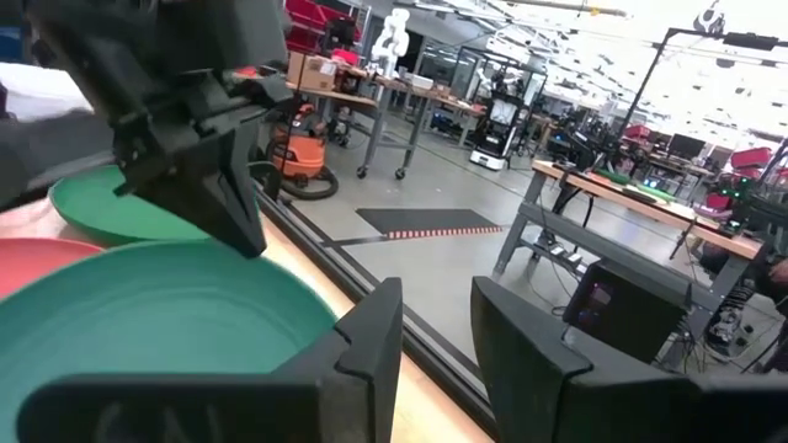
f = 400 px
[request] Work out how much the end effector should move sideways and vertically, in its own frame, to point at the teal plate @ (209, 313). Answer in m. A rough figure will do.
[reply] left by 0.12 metres, down by 0.08 metres
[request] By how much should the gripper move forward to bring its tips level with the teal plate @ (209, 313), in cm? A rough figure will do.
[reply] around 11 centimetres
